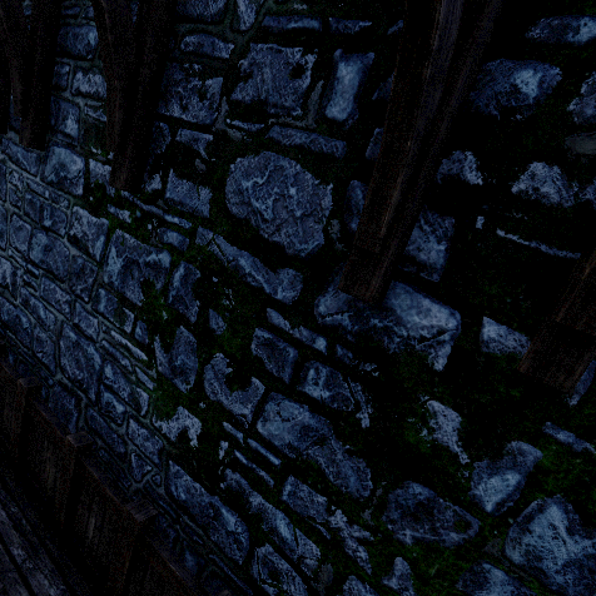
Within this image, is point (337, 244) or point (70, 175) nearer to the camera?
point (337, 244)

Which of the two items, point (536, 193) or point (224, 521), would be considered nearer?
point (536, 193)

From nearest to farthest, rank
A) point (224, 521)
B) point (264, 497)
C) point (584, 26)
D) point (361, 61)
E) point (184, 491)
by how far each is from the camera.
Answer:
point (584, 26), point (361, 61), point (264, 497), point (224, 521), point (184, 491)

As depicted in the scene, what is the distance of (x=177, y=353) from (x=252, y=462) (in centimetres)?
102

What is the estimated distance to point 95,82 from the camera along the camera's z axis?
357 centimetres

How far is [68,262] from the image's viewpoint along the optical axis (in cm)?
393

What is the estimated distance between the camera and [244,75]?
2631 mm

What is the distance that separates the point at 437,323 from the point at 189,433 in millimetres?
2032

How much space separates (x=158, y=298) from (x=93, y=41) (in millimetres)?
2314

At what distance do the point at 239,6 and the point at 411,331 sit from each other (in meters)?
2.25

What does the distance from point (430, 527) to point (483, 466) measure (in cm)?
45

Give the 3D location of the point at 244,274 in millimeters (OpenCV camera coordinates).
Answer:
(-355, -138, 2641)

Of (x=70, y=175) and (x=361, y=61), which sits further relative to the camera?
(x=70, y=175)

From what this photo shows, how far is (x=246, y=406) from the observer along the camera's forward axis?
264cm

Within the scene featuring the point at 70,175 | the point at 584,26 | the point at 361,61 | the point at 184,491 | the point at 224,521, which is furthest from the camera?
the point at 70,175

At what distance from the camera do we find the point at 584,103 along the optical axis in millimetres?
1674

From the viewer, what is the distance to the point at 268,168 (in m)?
2.53

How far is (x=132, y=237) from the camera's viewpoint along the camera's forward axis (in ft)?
10.9

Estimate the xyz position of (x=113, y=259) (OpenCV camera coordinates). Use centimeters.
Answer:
(-162, -32, 349)

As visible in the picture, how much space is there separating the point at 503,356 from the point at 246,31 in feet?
7.88

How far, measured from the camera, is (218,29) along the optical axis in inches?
108

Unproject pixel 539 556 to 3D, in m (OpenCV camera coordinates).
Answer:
(1.06, 1.14, 1.70)

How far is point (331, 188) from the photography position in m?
2.29
